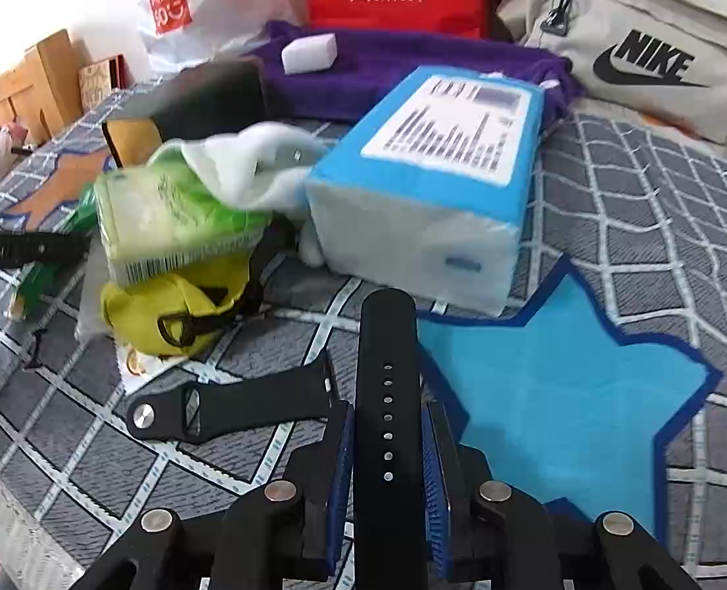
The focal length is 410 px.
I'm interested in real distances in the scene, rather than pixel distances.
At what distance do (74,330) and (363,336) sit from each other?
173 millimetres

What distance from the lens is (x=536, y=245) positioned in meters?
0.202

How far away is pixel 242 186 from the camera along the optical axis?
16.4cm

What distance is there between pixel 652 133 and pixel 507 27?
0.212 metres

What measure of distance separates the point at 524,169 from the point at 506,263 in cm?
4.4

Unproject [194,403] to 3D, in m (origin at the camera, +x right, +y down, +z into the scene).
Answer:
(-0.072, 0.045, 0.156)

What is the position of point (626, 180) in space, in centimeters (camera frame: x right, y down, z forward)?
(19.0, -8.6, 24.3)

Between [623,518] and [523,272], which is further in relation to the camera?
[523,272]

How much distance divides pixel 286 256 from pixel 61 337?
142mm

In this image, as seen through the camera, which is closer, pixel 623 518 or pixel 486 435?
pixel 623 518

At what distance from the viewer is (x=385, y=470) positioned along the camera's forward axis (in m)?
0.100

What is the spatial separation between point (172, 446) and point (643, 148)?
0.404 metres

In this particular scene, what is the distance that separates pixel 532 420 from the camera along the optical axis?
0.450 ft

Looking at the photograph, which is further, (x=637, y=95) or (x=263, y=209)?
(x=637, y=95)

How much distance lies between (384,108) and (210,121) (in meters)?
0.146

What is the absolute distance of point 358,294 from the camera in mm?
186

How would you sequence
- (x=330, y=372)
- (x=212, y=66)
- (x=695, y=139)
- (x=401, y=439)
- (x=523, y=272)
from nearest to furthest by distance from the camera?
(x=401, y=439) → (x=330, y=372) → (x=523, y=272) → (x=212, y=66) → (x=695, y=139)

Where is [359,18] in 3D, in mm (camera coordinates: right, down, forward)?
(-10, -349, 426)

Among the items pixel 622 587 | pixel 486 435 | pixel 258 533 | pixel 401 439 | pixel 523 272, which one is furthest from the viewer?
pixel 523 272

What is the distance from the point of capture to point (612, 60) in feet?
1.058

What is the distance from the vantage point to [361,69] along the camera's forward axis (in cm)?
40.0

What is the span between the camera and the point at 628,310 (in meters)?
0.167

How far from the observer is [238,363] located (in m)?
0.167
